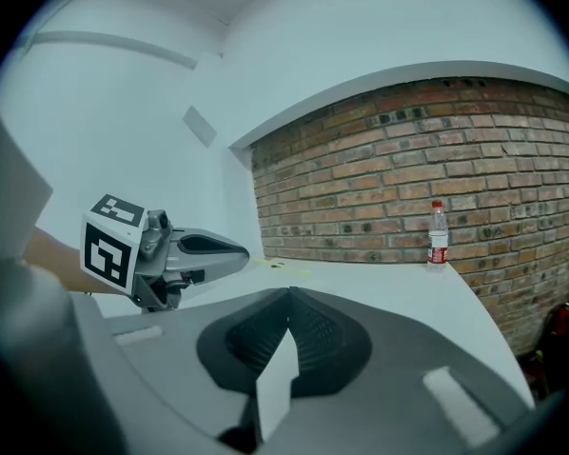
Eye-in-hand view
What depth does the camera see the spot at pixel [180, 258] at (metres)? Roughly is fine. 0.14 m
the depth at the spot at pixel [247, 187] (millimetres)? 805 mm
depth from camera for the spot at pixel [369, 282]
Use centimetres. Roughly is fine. 40 cm
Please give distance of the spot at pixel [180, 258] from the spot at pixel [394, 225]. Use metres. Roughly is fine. 0.60 m
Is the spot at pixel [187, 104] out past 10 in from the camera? yes
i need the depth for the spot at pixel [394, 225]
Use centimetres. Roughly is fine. 44 cm
